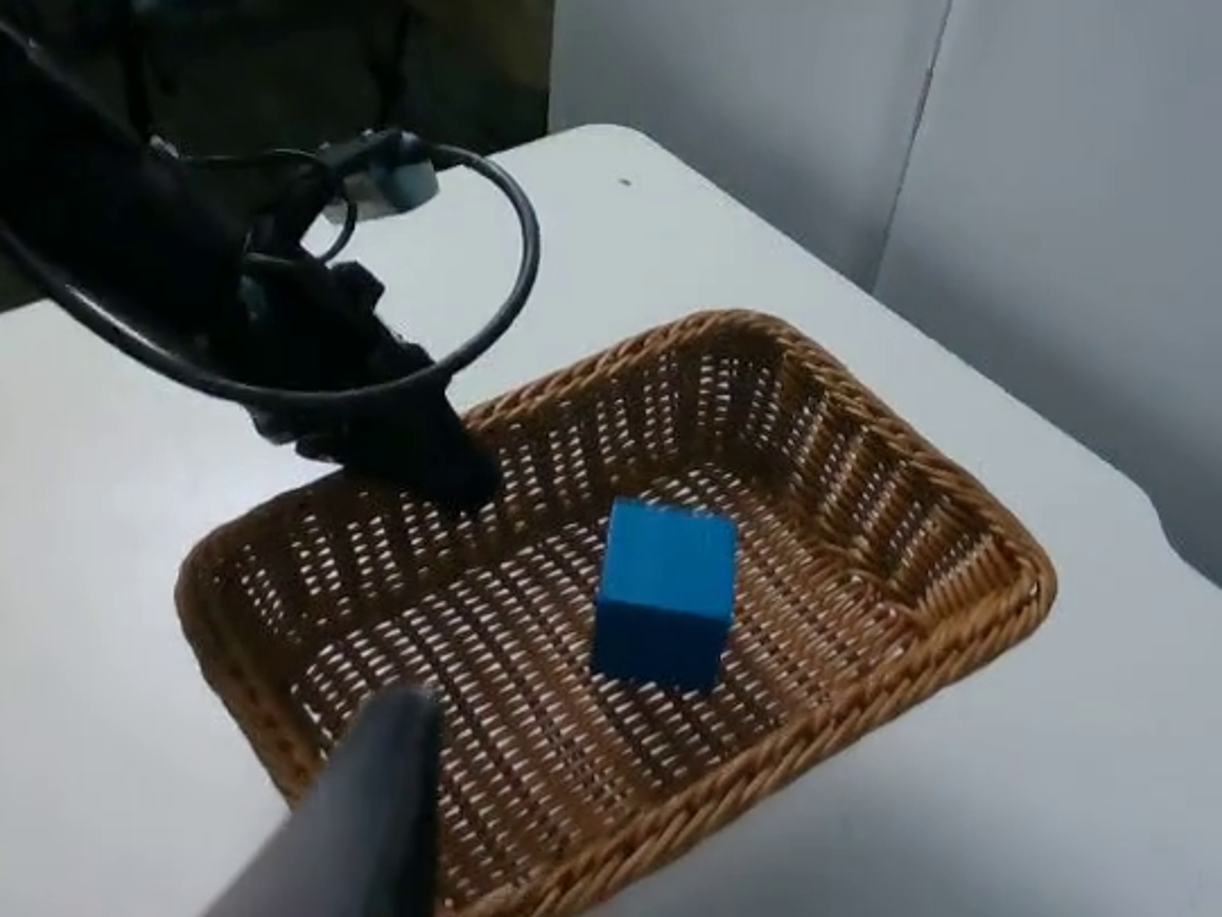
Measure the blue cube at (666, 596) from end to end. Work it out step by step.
Physical size ≈ 6.7 cm
Endpoints: (652, 680), (681, 510)
Size in pixels = √((681 - 652)² + (680 - 510)²) = 172 px
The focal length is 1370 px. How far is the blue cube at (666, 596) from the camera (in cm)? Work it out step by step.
Distance = focal length · physical size / size in pixels = 1370 · 6.7 / 172 = 53.4 cm
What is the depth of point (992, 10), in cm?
80.2
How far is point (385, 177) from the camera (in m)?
0.52
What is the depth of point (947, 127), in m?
0.87
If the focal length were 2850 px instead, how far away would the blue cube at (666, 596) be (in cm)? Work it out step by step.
Distance = focal length · physical size / size in pixels = 2850 · 6.7 / 172 = 111.0 cm
